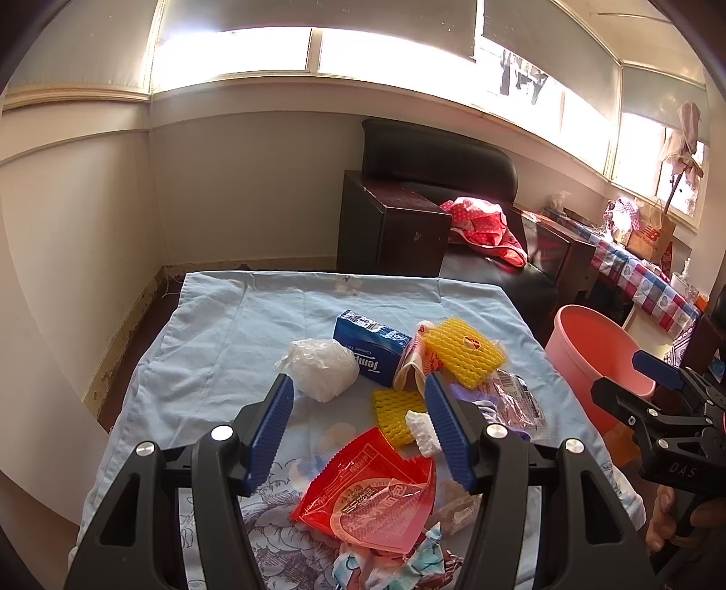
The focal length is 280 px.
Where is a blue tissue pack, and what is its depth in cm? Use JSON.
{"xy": [376, 345], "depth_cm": 26.1}
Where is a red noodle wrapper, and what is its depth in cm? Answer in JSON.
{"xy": [371, 499], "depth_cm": 15.5}
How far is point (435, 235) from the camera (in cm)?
67.3
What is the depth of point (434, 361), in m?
0.268
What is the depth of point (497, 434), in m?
0.069
